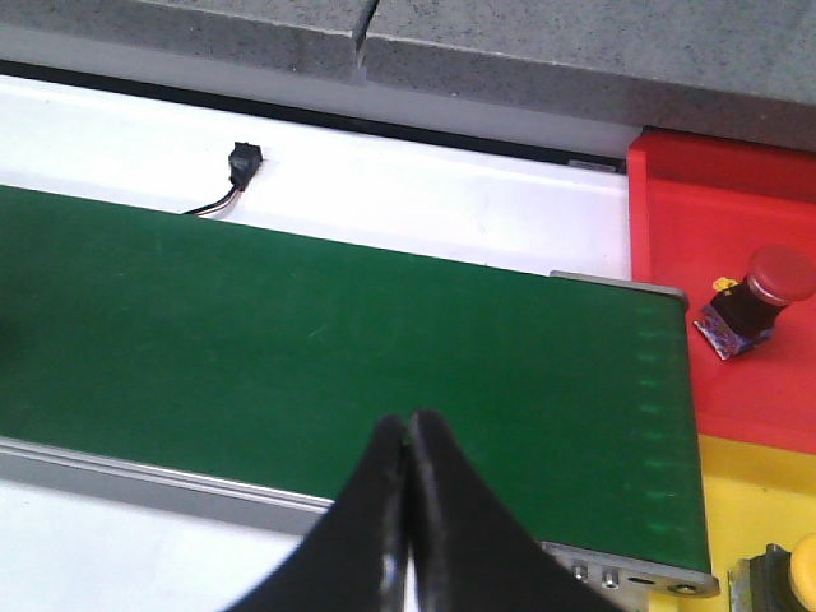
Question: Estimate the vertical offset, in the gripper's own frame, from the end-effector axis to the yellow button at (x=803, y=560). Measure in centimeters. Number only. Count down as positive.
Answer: 13.3

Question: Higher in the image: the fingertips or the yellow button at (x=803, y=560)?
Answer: the fingertips

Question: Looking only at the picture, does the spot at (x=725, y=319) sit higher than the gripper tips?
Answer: yes

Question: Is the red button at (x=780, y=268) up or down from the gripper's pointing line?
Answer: down

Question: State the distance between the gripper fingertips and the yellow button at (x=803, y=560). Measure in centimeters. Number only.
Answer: 24.4

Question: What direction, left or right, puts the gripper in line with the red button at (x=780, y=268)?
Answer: right

